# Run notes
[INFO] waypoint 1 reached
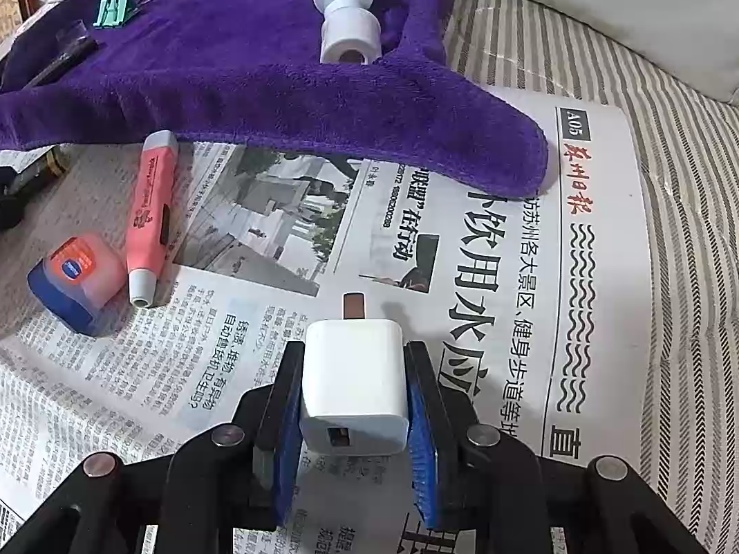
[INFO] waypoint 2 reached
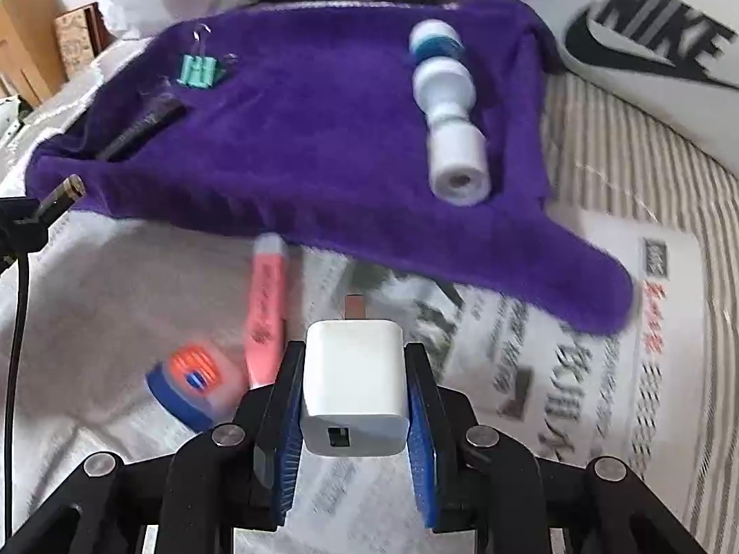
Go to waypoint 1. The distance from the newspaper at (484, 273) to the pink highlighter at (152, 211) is 13 centimeters.
